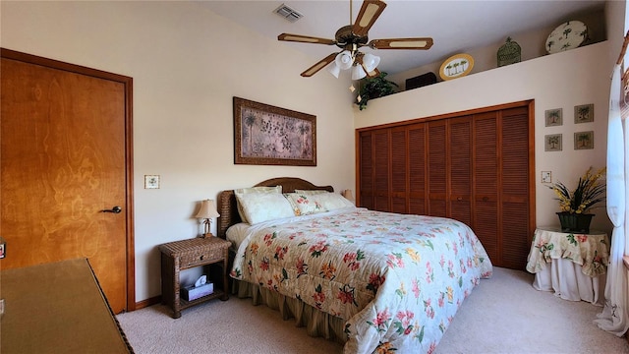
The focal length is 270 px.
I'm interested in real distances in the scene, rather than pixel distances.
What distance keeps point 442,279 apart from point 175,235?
7.89 feet

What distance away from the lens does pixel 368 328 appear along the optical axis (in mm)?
1496

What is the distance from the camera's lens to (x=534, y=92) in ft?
10.3

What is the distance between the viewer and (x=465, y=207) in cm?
373

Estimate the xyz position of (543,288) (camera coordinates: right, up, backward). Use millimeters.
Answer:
(2301, -1123, -2719)

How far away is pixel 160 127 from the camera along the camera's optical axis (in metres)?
2.57

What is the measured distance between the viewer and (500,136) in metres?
3.44

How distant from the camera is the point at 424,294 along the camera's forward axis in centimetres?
172

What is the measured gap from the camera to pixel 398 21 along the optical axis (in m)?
3.14

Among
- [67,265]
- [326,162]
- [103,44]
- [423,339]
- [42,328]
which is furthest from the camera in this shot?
[326,162]

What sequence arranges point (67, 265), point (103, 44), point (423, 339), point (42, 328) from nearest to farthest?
point (42, 328) < point (67, 265) < point (423, 339) < point (103, 44)

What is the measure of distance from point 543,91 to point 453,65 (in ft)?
3.76

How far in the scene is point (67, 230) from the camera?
6.94 ft

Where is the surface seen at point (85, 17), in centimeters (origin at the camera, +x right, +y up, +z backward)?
(-185, 129, -217)

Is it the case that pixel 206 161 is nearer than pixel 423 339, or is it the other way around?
pixel 423 339

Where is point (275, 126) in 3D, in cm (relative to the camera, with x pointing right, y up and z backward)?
(-52, 67, -359)

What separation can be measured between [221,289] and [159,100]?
192cm

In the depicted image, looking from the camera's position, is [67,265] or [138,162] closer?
[67,265]

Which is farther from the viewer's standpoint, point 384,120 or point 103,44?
point 384,120

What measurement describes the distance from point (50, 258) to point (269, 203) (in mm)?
1800

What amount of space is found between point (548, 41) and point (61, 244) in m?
5.30

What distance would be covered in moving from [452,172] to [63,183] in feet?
14.0

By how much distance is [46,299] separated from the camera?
3.11ft
